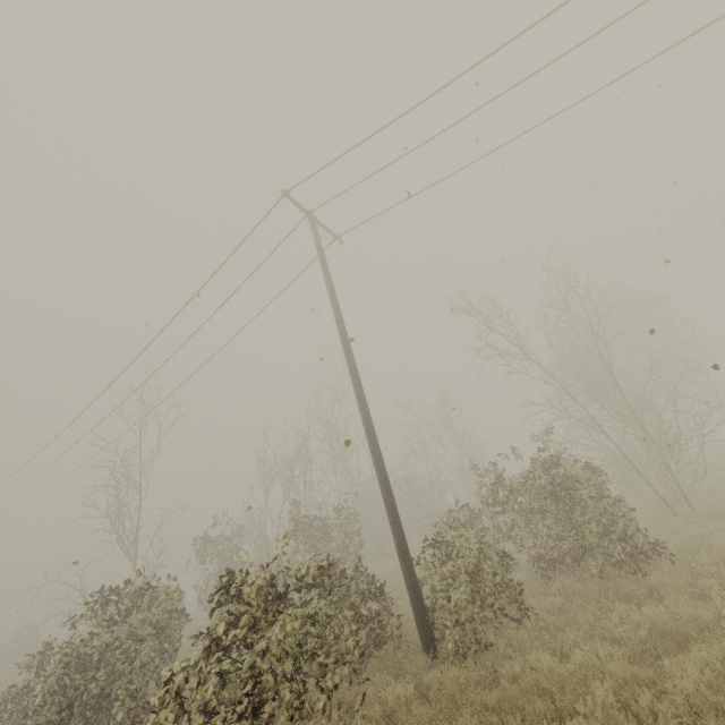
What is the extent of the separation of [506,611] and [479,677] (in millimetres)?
2915

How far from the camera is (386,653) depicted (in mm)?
7504

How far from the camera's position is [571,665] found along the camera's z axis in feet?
16.5

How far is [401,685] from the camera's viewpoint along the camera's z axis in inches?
253

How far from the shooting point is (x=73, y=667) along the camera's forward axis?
8117 mm

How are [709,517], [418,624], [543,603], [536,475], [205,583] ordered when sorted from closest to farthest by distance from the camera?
[418,624] → [543,603] → [536,475] → [709,517] → [205,583]

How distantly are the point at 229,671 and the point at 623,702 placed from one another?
532cm

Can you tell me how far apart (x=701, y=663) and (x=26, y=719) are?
12.1 m

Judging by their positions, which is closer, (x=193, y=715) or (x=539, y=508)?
(x=193, y=715)

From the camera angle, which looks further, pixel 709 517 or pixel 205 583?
pixel 205 583

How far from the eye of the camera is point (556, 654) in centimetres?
622

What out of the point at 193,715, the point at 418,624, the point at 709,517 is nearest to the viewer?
the point at 193,715

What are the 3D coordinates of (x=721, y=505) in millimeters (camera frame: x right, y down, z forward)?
(11243, 4494, 11367)

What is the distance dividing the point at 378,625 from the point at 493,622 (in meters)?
2.33

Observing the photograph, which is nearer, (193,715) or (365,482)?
(193,715)

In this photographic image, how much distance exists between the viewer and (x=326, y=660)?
477cm

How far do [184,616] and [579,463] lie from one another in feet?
37.9

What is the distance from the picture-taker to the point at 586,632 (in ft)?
22.2

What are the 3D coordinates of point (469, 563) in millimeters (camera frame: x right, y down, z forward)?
(2217, 4164, 7508)

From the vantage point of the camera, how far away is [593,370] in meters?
15.4

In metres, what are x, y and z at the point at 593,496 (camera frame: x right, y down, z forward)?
(5.92, 3.45, 9.31)

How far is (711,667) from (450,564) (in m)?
3.98

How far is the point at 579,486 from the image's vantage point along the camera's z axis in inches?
365
